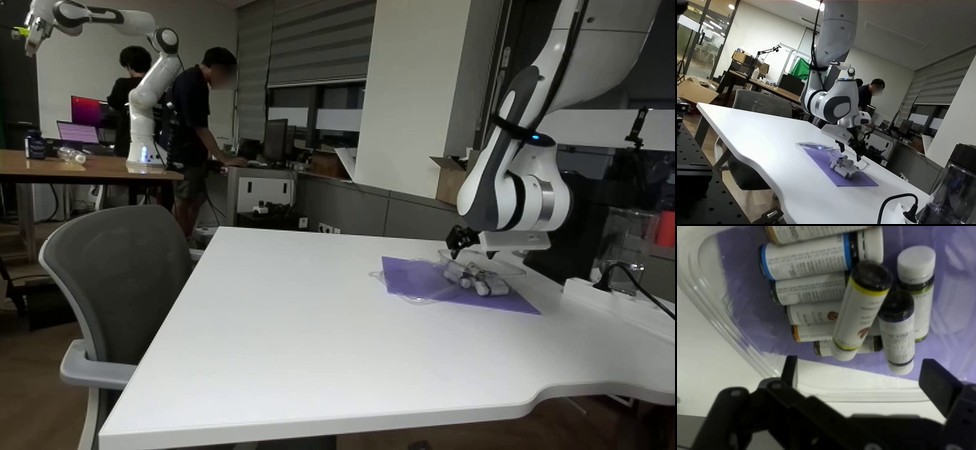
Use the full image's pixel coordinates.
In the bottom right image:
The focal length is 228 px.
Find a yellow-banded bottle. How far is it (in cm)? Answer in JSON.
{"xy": [861, 313], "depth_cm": 13.8}
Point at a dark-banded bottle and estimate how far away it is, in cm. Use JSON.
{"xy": [896, 338], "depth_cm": 16.1}
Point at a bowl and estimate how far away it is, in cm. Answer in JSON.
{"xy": [723, 326], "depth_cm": 25.1}
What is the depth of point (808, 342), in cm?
25.3
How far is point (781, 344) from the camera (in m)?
0.261
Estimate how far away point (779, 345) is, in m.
0.265
